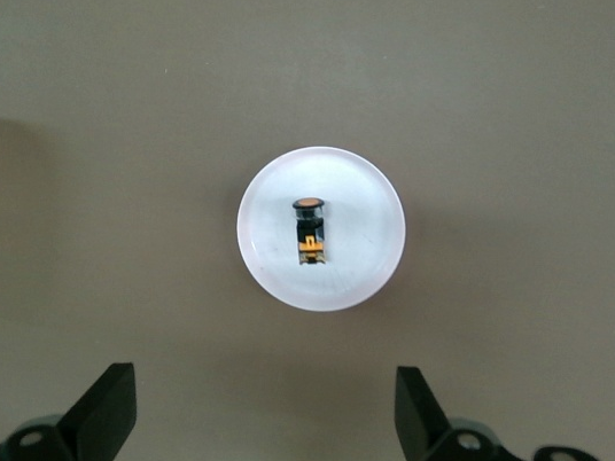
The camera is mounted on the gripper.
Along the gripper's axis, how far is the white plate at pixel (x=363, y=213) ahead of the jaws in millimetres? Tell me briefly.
Approx. 334 millimetres.
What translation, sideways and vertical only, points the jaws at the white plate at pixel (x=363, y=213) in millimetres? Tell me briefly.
It needs 85 millimetres right and 24 millimetres up.
